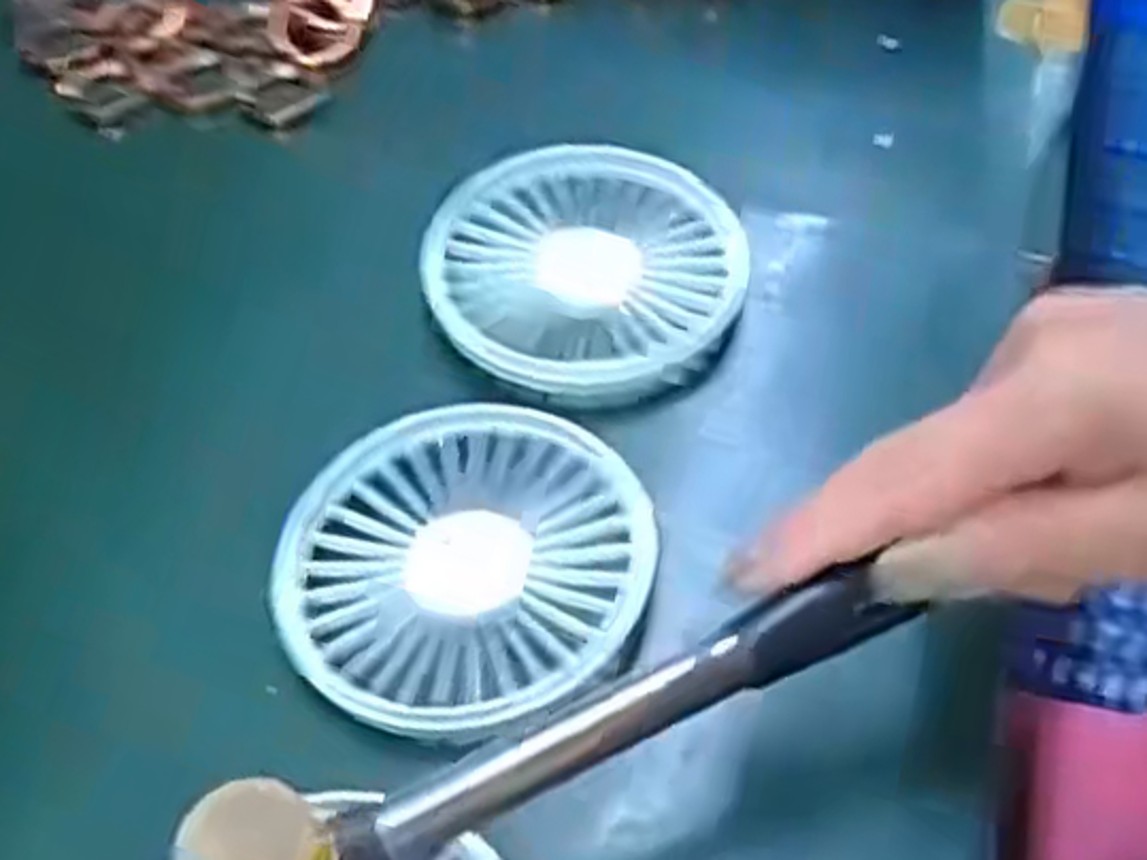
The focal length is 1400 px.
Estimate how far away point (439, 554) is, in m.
0.340
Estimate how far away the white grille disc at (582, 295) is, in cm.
40.7
